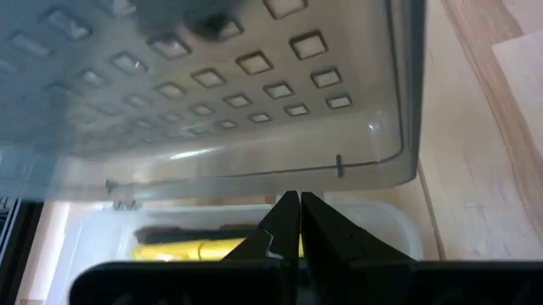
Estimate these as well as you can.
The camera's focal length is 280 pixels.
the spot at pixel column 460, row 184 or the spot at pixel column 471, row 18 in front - The spot at pixel column 460, row 184.
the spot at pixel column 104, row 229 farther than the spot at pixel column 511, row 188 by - 101 millimetres.
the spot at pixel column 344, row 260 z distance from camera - 58 millimetres.
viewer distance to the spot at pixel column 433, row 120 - 137 millimetres.
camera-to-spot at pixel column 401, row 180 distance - 134 millimetres.
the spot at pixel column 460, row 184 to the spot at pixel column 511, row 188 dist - 18 millimetres.
